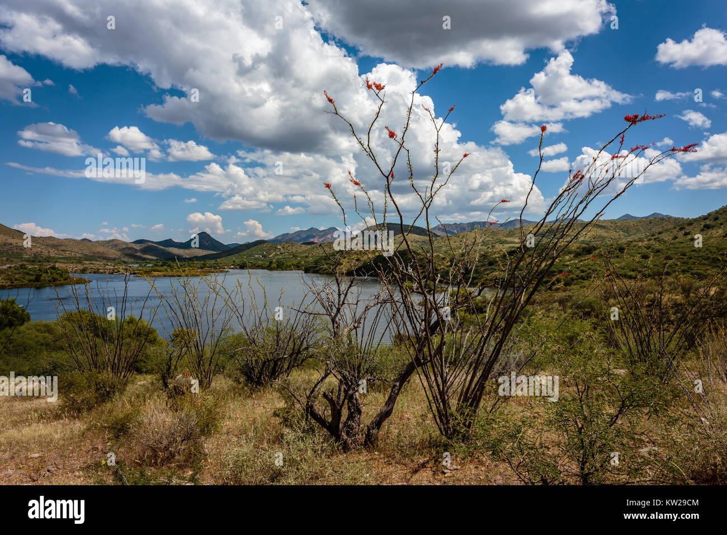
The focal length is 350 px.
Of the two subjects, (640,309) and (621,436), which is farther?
(640,309)

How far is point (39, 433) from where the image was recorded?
202 inches

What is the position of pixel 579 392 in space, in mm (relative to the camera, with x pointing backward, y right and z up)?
(-3330, 2056, -1189)

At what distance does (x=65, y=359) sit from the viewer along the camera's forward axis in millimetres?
10625

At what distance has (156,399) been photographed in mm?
5766

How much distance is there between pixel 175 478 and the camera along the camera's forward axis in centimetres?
376

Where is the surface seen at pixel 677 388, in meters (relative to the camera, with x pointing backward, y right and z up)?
(-3.53, 3.17, -1.22)

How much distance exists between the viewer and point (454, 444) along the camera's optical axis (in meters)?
3.74

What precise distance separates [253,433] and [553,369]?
13.0ft

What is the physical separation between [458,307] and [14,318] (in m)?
20.6

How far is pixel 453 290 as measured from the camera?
14.6 feet

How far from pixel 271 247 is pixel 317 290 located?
7107 centimetres

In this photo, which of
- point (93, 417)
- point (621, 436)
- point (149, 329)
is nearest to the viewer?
point (621, 436)

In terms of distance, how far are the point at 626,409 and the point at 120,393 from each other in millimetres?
7945

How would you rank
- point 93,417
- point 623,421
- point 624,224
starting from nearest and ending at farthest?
point 623,421 < point 93,417 < point 624,224

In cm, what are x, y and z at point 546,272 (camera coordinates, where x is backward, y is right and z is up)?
(-316, 165, -5)

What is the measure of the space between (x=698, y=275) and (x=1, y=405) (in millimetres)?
20958

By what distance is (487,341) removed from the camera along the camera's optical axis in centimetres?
364

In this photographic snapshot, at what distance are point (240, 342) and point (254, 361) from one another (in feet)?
3.11

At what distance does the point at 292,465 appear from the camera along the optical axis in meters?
3.75

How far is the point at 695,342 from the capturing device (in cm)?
568

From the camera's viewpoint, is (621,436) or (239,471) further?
(239,471)

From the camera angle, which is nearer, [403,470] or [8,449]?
[403,470]
